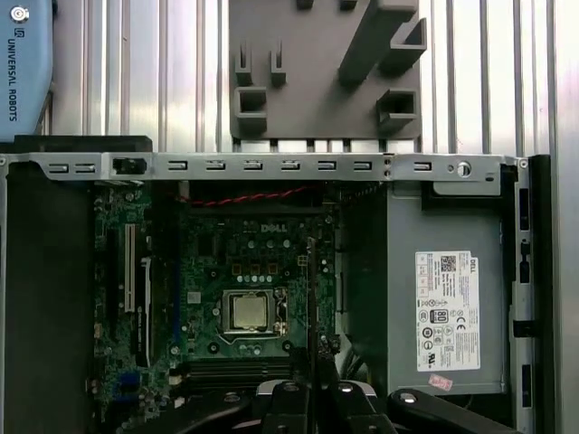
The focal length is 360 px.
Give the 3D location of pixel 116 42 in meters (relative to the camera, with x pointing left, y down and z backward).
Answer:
(0.182, -0.191, -0.376)

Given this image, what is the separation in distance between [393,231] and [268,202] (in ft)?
0.271

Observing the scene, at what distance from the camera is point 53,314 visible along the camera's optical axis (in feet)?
0.968

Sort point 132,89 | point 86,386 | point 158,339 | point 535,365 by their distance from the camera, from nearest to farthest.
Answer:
1. point 535,365
2. point 158,339
3. point 86,386
4. point 132,89

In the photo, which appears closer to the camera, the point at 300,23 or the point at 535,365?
the point at 535,365

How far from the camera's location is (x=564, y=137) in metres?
0.401

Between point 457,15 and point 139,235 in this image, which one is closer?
point 139,235

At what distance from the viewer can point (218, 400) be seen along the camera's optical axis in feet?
0.348

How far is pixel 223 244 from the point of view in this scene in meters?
0.366

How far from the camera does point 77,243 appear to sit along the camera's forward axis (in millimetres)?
332

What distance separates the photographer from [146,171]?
20.9 cm

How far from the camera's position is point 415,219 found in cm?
23.3

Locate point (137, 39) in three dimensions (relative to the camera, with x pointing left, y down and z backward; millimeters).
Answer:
(160, -194, -378)

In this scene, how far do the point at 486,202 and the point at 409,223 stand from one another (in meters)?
0.051

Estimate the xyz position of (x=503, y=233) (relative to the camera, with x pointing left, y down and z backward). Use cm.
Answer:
(-14.2, 0.8, -23.5)

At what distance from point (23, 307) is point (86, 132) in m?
0.194

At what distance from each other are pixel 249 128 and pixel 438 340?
0.262 m

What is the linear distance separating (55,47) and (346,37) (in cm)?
30.7

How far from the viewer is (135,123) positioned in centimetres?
37.5

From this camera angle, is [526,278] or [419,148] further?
[419,148]

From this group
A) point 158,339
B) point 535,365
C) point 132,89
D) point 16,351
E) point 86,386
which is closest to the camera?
point 535,365

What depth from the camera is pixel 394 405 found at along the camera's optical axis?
0.349 feet

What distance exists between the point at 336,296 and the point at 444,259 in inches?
6.28
